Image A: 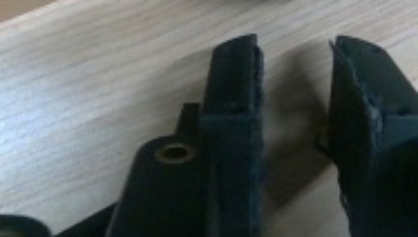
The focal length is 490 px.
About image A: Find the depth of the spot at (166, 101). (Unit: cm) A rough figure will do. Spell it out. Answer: Eleven centimetres.
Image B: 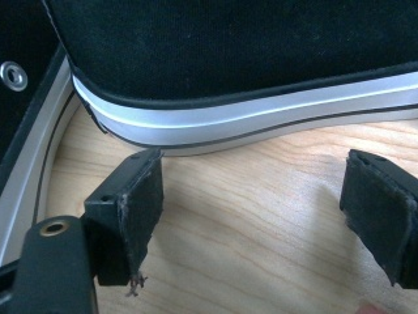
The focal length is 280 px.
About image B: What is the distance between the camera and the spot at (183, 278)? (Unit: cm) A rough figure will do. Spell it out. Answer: Twelve centimetres.
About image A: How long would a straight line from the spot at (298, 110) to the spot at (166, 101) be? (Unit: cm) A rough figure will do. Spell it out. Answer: Three centimetres.
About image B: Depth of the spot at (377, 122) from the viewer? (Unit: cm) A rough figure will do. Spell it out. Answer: Thirteen centimetres.
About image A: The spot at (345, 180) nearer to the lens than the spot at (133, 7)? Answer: Yes.
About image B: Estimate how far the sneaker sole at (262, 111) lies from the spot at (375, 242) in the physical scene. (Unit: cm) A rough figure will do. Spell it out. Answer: Six centimetres.
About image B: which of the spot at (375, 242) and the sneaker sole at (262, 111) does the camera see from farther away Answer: The sneaker sole at (262, 111).
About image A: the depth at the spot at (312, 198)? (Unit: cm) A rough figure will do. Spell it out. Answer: Eleven centimetres.
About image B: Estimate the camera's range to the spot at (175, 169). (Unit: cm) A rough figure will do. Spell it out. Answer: Fourteen centimetres.
